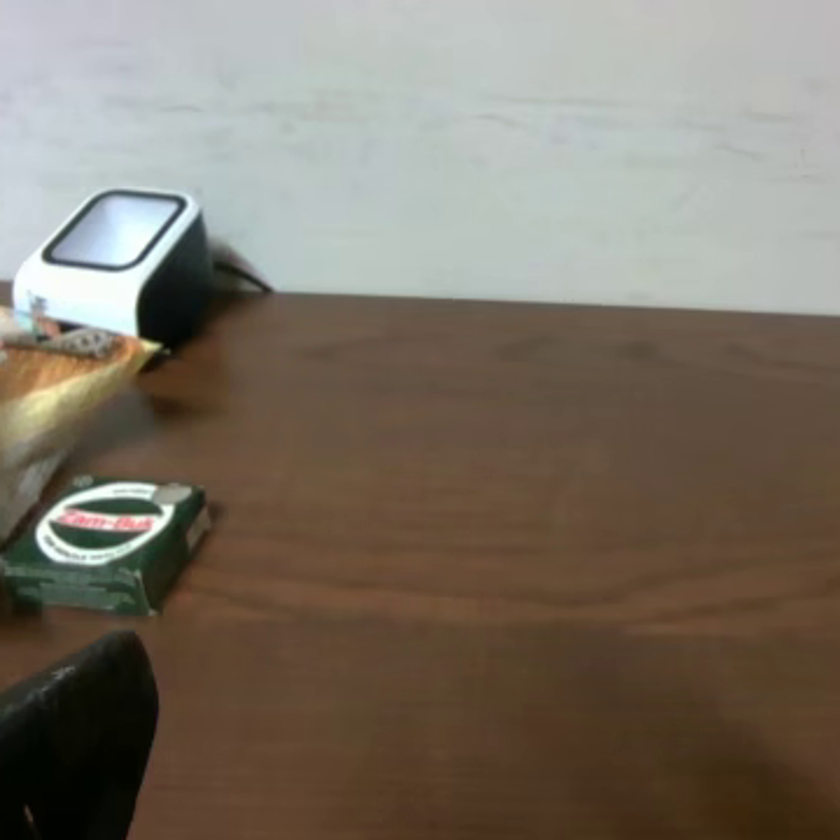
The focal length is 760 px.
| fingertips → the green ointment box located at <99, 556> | 28.1 cm |
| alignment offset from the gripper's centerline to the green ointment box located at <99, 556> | left by 17.7 cm, down by 11.2 cm |
